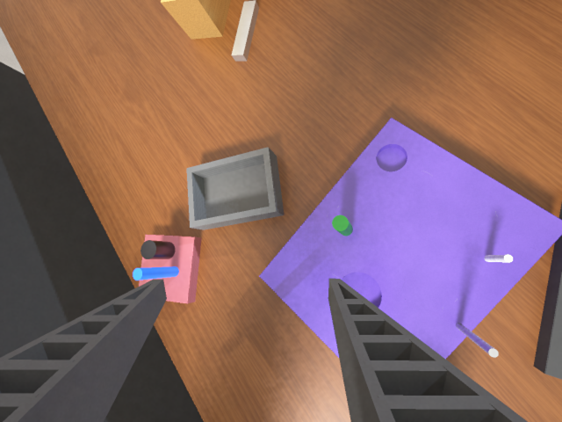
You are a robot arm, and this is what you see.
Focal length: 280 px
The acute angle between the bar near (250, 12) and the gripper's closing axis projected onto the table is 77°.
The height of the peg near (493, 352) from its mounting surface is 7 cm.
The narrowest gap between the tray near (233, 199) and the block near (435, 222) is 3 cm.
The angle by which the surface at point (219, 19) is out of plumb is 0°.
